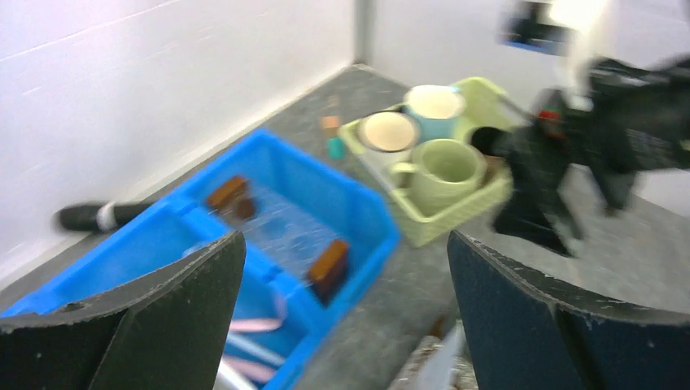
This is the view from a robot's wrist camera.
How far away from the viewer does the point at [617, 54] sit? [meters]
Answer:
0.509 m
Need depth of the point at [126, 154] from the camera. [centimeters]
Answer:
52.8 cm
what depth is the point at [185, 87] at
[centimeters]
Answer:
54.7 cm
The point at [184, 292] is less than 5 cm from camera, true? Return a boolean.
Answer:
False
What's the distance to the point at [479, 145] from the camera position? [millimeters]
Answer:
551 mm
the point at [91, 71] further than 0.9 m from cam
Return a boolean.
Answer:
False
